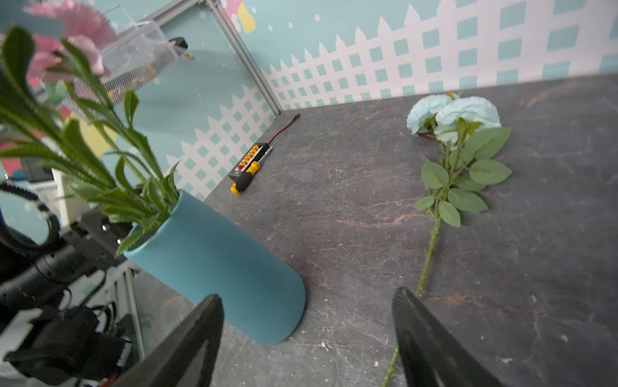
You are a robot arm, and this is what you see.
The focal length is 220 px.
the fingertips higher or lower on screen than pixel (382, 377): Higher
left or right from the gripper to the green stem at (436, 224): Right
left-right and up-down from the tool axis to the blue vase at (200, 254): Left 96 mm; down 52 mm
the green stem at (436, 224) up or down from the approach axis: Down
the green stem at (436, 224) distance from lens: 270 mm
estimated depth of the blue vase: 198 mm
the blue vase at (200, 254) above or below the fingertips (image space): Above
